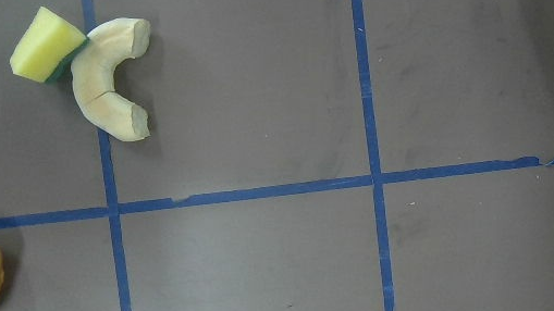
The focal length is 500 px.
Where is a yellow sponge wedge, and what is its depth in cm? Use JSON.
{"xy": [47, 45], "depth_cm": 40.9}
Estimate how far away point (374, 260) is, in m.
0.47
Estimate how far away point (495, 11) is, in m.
0.47
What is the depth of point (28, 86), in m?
0.46
